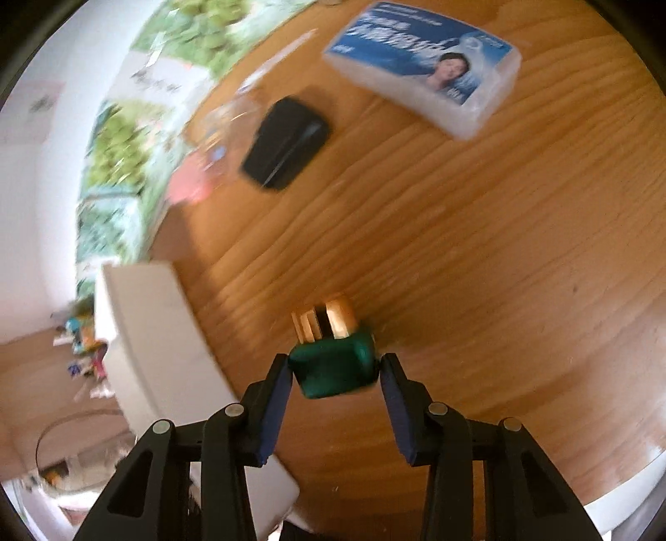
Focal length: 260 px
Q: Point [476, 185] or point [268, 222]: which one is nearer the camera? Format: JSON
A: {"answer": "point [476, 185]"}
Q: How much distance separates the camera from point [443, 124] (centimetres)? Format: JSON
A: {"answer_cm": 10.0}
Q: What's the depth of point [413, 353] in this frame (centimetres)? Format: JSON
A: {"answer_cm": 13.4}
